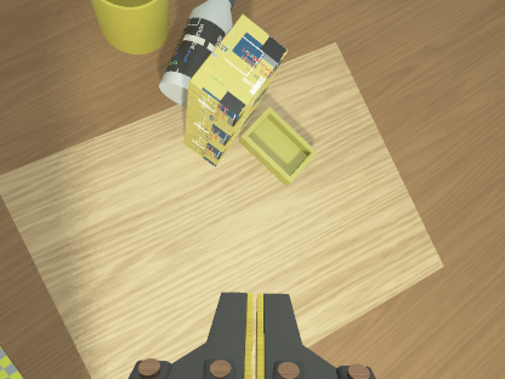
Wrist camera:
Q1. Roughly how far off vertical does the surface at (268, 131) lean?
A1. about 89 degrees

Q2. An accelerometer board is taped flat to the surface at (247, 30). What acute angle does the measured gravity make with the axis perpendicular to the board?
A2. about 0 degrees

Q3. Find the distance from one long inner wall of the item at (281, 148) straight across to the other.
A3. about 44 millimetres

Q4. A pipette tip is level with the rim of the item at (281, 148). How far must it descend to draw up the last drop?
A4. about 17 millimetres

